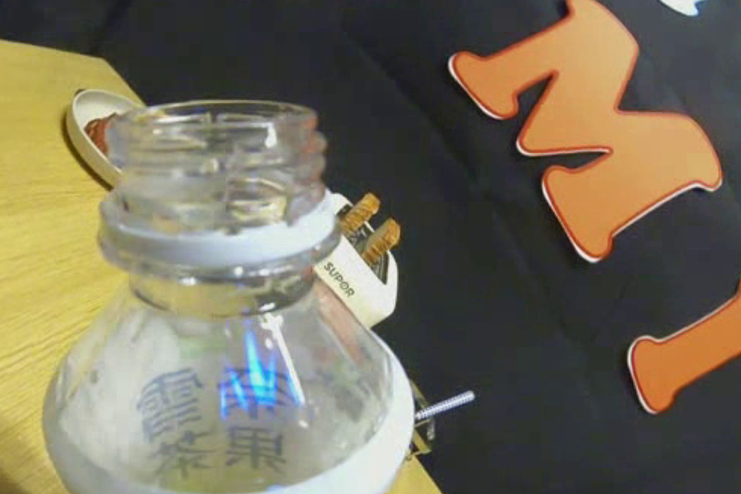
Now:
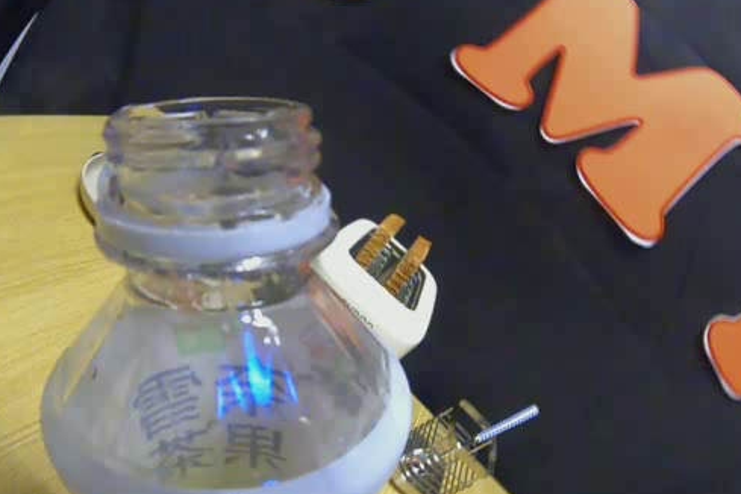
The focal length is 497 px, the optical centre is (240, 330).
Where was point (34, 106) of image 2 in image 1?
[20, 35]
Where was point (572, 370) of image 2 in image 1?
[507, 363]
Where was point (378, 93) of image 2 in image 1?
[369, 79]
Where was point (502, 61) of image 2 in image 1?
[496, 73]
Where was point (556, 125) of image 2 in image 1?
[533, 139]
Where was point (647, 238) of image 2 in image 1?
[594, 256]
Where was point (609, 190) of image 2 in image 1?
[568, 206]
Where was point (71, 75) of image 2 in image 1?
[62, 12]
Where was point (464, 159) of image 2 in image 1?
[439, 155]
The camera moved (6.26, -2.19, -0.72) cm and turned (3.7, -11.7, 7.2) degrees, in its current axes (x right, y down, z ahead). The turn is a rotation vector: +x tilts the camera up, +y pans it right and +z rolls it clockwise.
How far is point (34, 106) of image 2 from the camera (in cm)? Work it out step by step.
In image 1: (20, 35)
Lens distortion: too large to triangulate
Depth ≈ 87.4 cm
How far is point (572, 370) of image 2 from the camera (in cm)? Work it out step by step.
In image 1: (507, 363)
Lens distortion: too large to triangulate
Depth ≈ 54.1 cm
